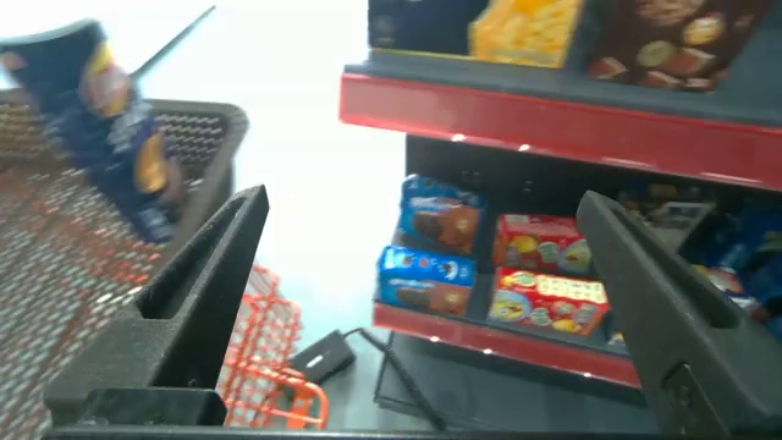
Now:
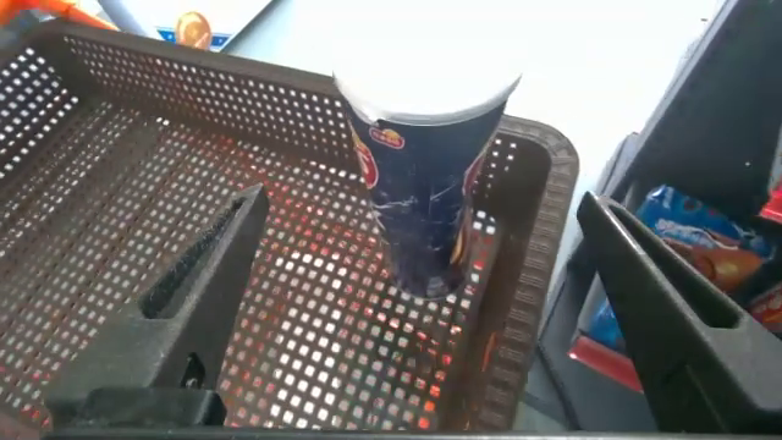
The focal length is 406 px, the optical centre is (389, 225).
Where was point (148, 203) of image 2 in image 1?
out of view
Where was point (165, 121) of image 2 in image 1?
out of view
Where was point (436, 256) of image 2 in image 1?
[111, 190]
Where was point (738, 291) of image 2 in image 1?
[473, 240]
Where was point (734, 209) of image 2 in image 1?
[458, 179]
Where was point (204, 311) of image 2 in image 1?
on the gripper
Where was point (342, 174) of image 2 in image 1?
hidden
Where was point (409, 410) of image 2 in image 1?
hidden
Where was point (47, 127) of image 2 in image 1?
out of view
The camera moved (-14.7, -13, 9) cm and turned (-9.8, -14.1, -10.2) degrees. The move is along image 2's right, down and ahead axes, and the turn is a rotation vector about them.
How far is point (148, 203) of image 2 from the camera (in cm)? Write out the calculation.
Same point in image 1: out of view, so can't triangulate
Depth ≈ 40.5 cm
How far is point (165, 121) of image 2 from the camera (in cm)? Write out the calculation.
Same point in image 1: out of view, so can't triangulate
Depth ≈ 46.1 cm
